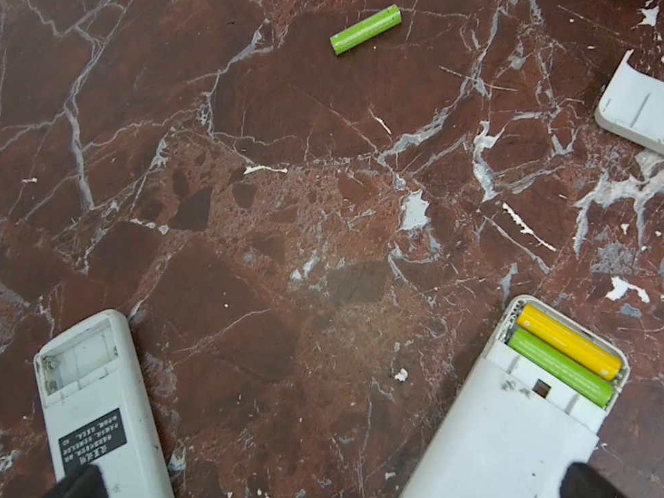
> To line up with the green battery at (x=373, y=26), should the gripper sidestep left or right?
right
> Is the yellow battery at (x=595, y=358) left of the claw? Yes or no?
no
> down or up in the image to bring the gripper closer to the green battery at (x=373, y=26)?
up
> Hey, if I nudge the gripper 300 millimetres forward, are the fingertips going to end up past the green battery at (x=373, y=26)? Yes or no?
yes
